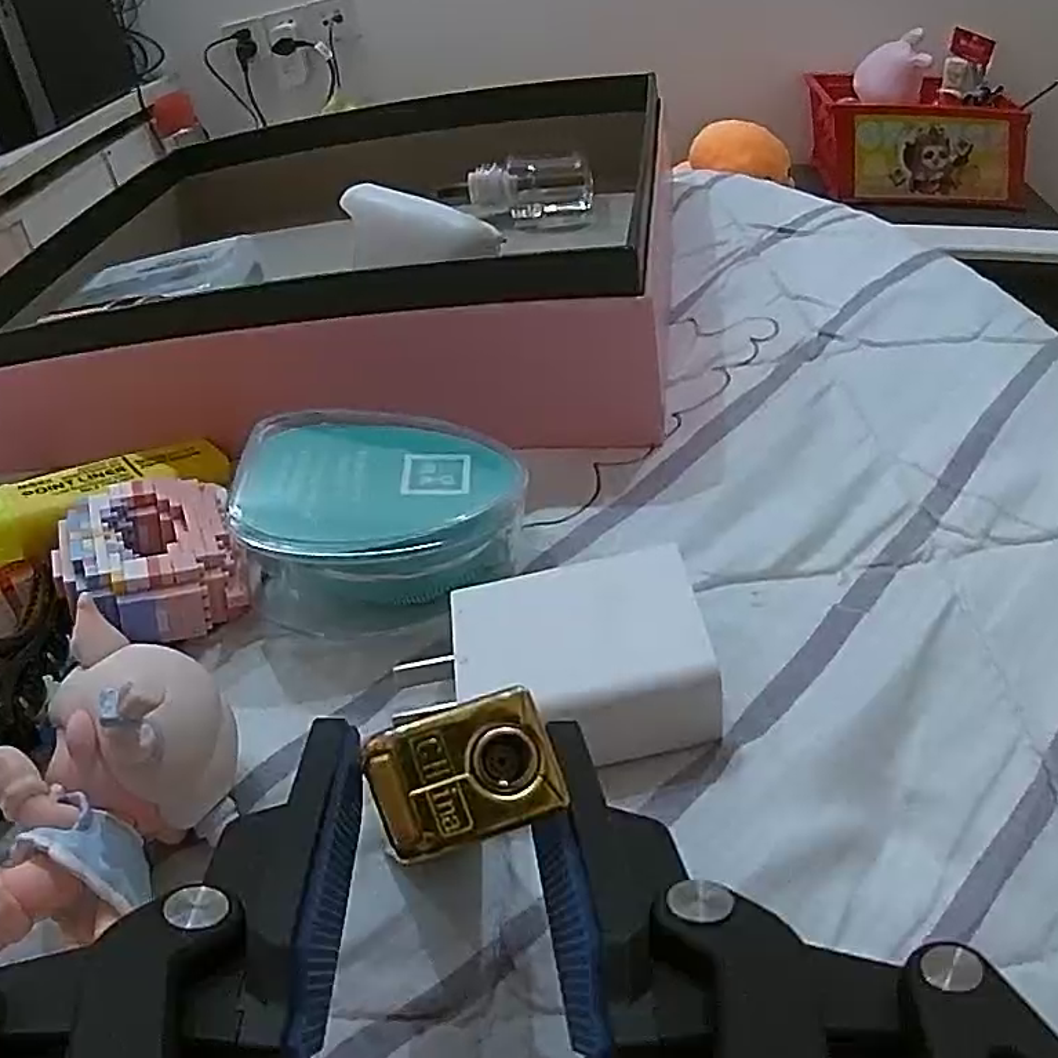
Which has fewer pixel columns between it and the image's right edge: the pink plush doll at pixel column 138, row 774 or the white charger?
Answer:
the white charger
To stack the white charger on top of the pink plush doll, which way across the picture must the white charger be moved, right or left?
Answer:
left
